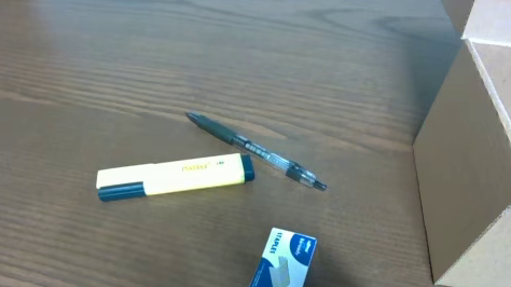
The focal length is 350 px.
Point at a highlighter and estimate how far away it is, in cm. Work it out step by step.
Pixel: (218, 171)
Opposite edges: (96, 186), (252, 166)
Span in pixels = sqrt((252 - 96)^2 + (186 - 166)^2) = 157 px
Real span ≈ 11.6 cm
Depth = focal length * real span / span in pixels = 350 * 11.6 / 157 = 25.9 cm
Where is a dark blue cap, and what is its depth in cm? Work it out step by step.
Pixel: (125, 191)
Opposite edges: (98, 195), (143, 189)
Span in pixels = sqrt((143 - 98)^2 + (195 - 189)^2) = 45 px
Real span ≈ 3.2 cm
Depth = focal length * real span / span in pixels = 350 * 3.2 / 45 = 24.9 cm
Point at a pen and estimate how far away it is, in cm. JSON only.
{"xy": [294, 171], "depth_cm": 27.9}
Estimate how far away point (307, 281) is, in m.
0.23
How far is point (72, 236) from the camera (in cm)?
24.3
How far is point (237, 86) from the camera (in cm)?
35.7
